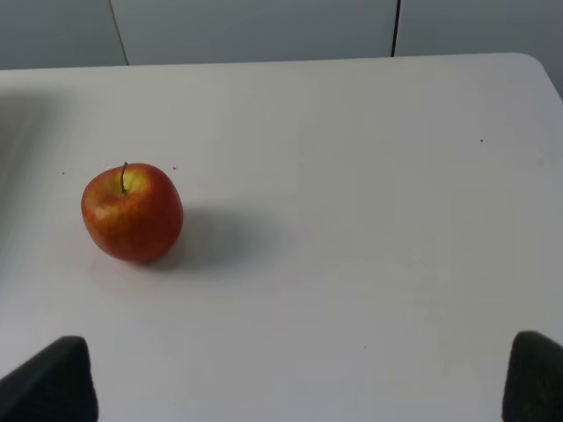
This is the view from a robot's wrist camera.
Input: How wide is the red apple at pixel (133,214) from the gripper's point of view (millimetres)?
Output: About 77 mm.
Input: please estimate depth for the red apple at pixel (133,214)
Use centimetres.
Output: About 41.8 cm.
